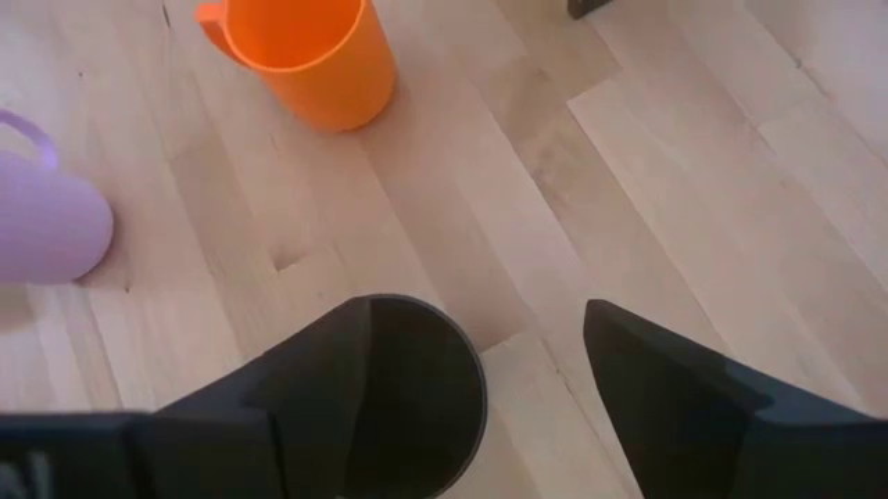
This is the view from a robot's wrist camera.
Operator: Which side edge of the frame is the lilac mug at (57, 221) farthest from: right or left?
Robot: right
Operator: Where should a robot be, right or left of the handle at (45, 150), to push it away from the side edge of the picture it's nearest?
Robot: left
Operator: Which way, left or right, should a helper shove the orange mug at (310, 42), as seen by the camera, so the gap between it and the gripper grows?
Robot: left
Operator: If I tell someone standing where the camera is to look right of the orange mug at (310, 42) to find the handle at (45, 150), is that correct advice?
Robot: no
